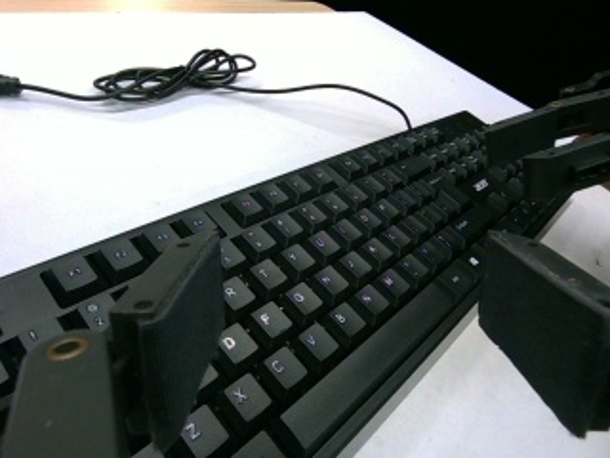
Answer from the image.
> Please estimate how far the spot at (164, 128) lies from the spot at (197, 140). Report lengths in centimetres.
approx. 2.3 cm
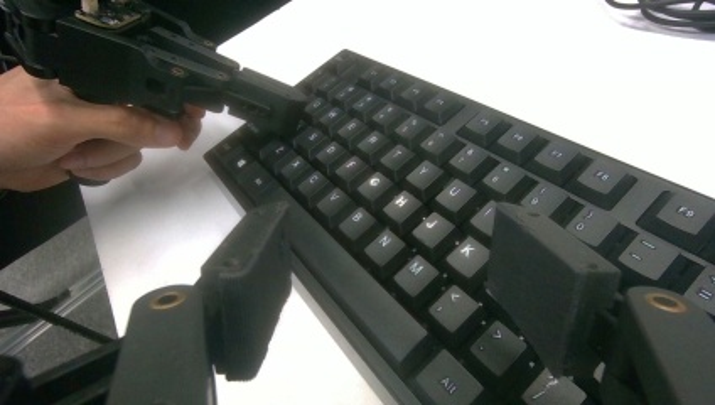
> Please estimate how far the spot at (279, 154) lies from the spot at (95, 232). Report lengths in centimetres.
approx. 14.5 cm
